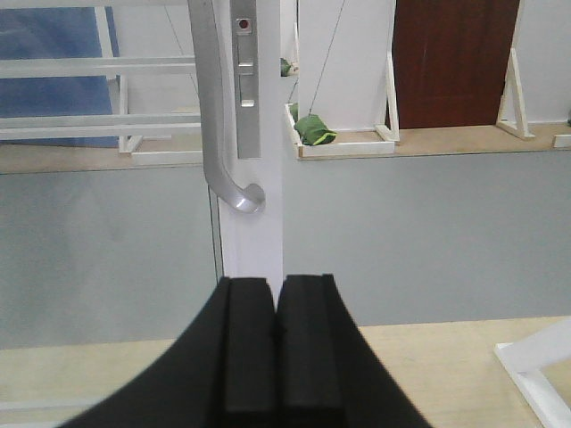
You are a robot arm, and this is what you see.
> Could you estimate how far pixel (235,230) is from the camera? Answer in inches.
It's about 21.2 inches away.
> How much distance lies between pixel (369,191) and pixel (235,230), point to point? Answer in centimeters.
Straight line: 184.5 centimeters.
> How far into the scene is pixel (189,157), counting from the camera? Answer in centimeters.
Roughly 51.4 centimeters.
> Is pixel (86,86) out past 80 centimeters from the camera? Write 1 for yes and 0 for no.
0
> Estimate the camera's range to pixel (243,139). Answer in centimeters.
I'd say 49.3 centimeters.
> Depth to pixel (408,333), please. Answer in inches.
Looks like 52.8 inches.
